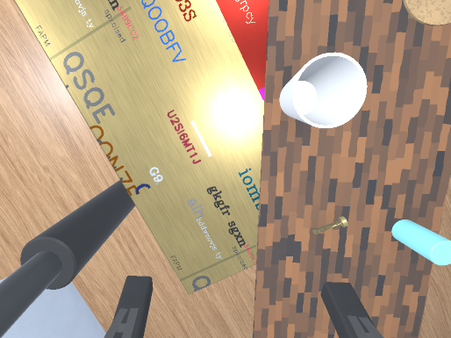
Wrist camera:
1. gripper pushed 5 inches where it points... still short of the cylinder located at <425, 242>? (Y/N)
Y
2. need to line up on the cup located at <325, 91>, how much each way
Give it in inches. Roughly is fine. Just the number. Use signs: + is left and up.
[-5, 1]
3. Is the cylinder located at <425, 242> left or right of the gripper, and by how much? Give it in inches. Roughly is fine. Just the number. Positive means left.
-10
